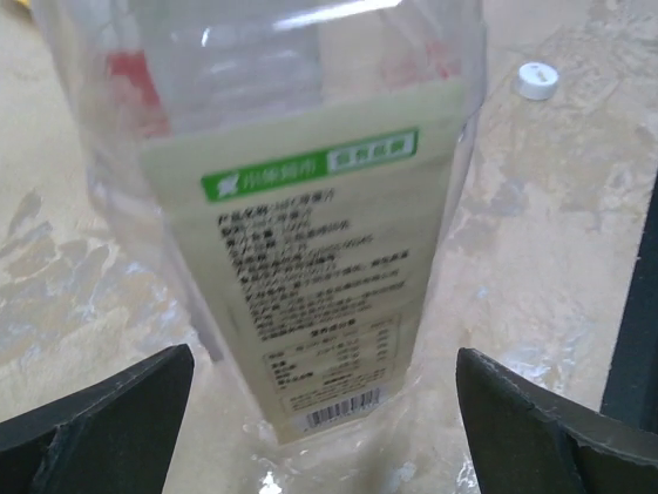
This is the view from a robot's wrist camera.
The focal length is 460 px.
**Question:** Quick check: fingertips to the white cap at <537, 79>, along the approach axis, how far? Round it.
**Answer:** approximately 0.25 m

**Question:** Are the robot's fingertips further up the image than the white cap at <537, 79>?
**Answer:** no

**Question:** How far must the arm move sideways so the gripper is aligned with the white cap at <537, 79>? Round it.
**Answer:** right 0.15 m

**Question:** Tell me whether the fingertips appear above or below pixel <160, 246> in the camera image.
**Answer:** below

